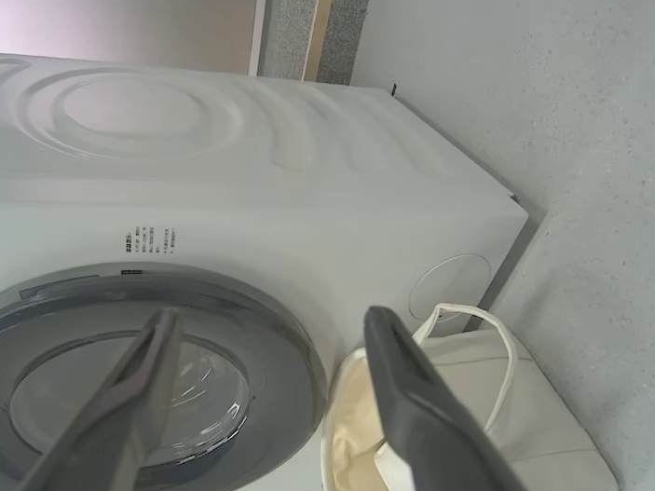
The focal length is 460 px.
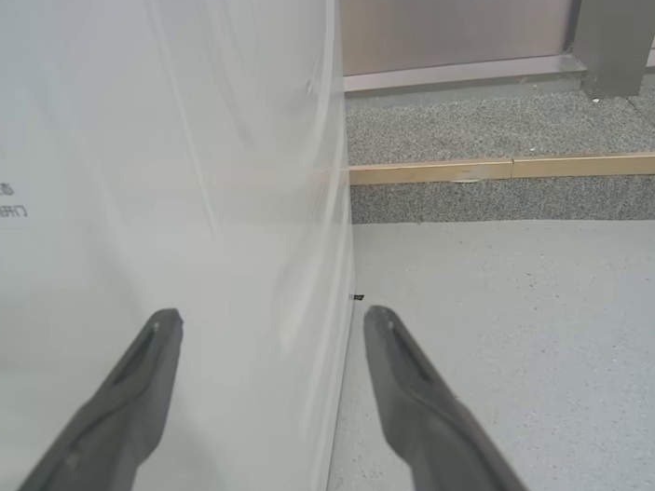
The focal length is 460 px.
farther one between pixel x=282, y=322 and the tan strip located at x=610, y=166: the tan strip located at x=610, y=166
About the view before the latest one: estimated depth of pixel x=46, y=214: 384 millimeters
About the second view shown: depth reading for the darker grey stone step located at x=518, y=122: 897 millimeters
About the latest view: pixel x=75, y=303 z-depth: 130 millimeters
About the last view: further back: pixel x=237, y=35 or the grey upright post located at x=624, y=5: the grey upright post located at x=624, y=5
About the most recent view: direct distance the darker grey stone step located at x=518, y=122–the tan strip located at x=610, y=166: 185 millimeters
